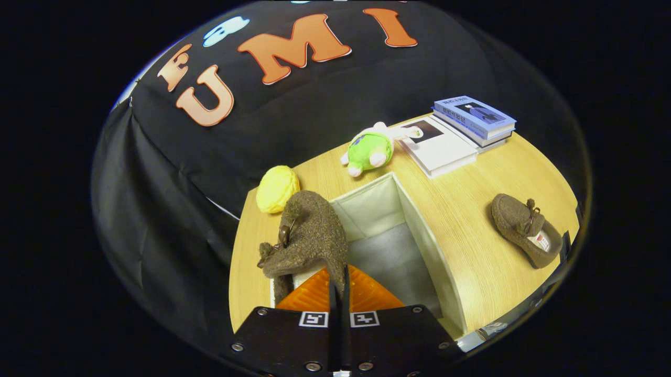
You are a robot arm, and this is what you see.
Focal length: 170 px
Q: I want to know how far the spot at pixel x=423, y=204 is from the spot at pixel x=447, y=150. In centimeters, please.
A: Somewhere around 18.7 cm.
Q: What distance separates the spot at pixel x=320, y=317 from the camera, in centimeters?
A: Approximately 6.1 cm.
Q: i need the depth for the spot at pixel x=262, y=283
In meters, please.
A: That's 0.400 m.
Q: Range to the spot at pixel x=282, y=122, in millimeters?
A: 613 mm or so.
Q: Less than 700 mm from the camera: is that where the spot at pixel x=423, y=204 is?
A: Yes
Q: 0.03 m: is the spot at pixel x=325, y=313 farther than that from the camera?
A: Yes
